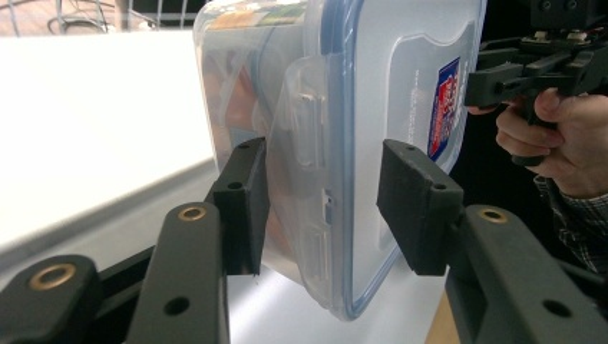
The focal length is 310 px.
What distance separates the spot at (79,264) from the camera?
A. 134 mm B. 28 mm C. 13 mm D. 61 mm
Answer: D. 61 mm
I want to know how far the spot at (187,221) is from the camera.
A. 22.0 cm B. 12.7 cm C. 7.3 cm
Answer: C. 7.3 cm
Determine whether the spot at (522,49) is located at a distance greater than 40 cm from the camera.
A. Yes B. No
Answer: B. No
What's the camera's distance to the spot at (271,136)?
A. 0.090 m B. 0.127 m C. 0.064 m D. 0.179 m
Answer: B. 0.127 m
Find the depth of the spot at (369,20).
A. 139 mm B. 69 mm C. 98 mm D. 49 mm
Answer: C. 98 mm
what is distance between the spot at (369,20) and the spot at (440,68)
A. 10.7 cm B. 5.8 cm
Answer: A. 10.7 cm
